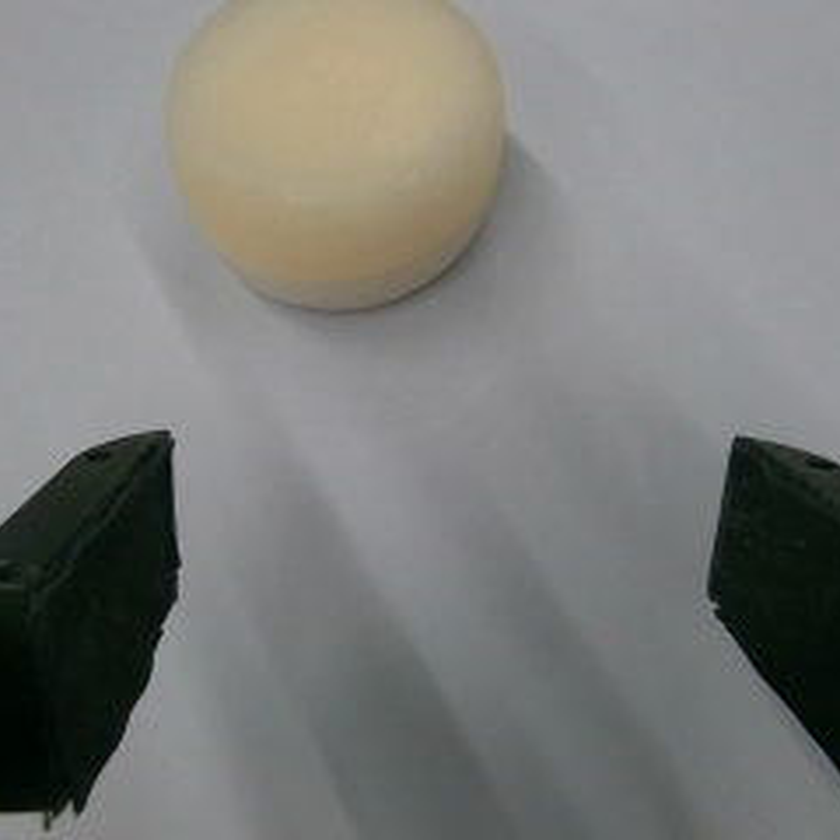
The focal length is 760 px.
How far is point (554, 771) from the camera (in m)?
0.12
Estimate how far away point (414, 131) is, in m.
0.13
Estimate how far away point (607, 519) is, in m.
0.14
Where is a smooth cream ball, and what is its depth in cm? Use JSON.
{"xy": [337, 96], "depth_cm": 13.2}
